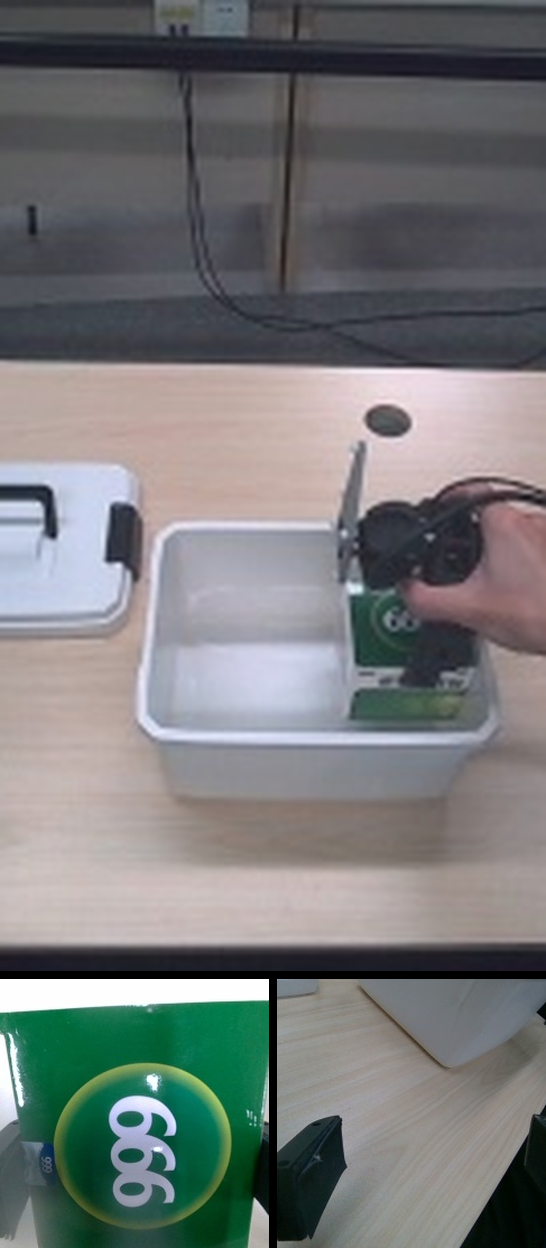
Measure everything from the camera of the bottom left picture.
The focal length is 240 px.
1. Compute the depth of the glossy green box near <140, 1147> in camera coordinates. I need it in cm. Answer in JSON.
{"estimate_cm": 7.5}
2. For this image, determine the depth of point <106, 1199>. I need it in cm. Answer in JSON.
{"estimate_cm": 7.9}
3. Range to point <109, 1064>? I need it in cm. Answer in JSON.
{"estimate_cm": 6.9}
4. Is point <165, 990> nearer to the camera than point <246, 1223>, or the other way round? Answer in JSON.
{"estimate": "point <246, 1223>"}
5. What's the straight distance from the glossy green box near <140, 1147> over to point <165, 990>? I need it in cm. Answer in JSON.
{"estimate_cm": 14.5}
